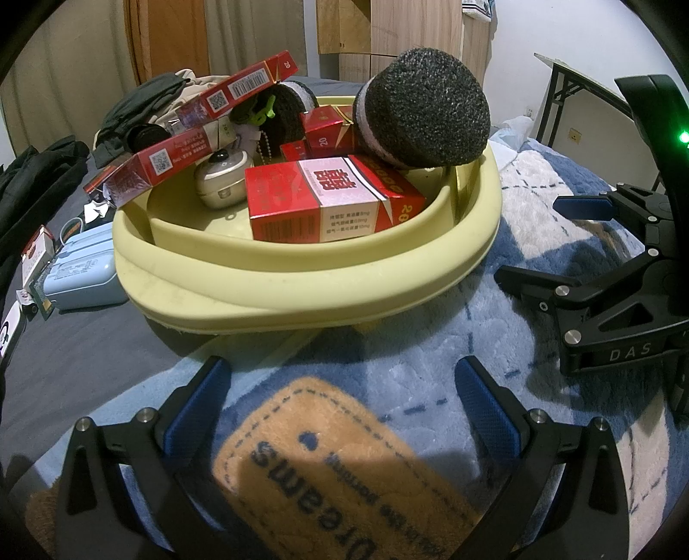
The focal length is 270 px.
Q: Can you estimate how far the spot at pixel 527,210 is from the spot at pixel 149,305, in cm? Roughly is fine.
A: Approximately 21 centimeters
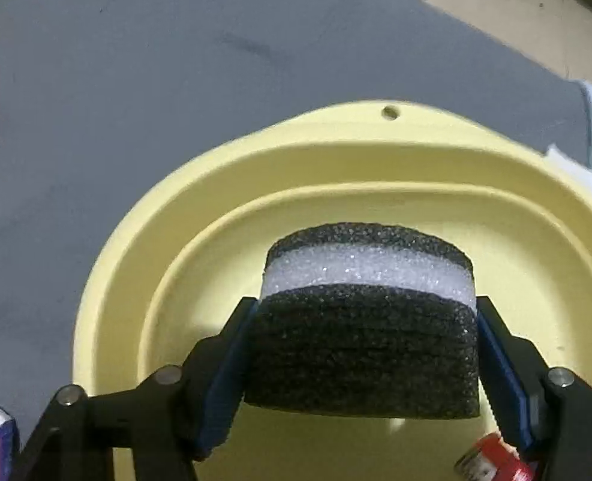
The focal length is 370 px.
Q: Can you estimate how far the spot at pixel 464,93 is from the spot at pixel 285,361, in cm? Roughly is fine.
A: Approximately 18 centimeters
